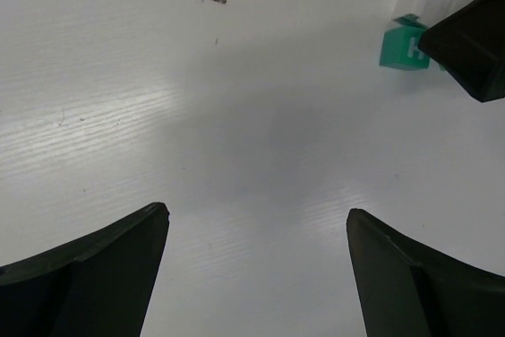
(1) Which direction and how far sideways to align the fingertips with the teal cube @ (x=401, y=54)? Answer in a sentence.
Solution: Compared with the fingertips, the teal cube @ (x=401, y=54) sits off to the side by 11.0 centimeters to the right.
(2) What advance is still needed to bring the fingertips level with the teal cube @ (x=401, y=54)? Answer in a sentence.
Solution: The approach depth from the fingertips to the teal cube @ (x=401, y=54) is about 17.1 centimeters.
